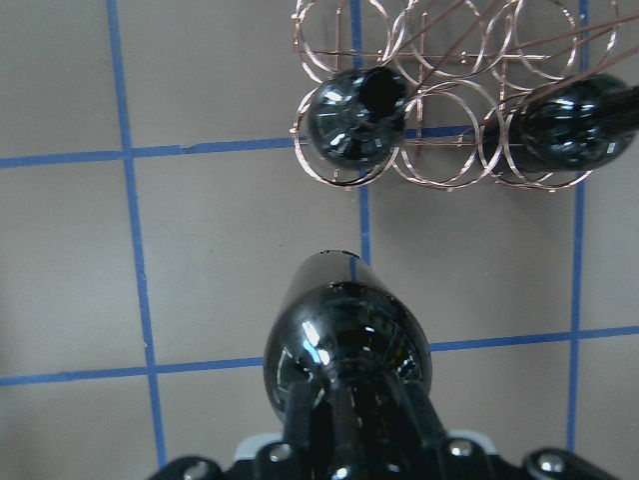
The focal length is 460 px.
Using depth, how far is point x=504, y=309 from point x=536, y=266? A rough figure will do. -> ~60mm
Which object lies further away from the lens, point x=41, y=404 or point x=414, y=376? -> point x=41, y=404
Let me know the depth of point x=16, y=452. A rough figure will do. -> ~531mm
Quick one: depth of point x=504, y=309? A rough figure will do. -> ~528mm
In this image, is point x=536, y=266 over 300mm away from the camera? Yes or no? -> yes
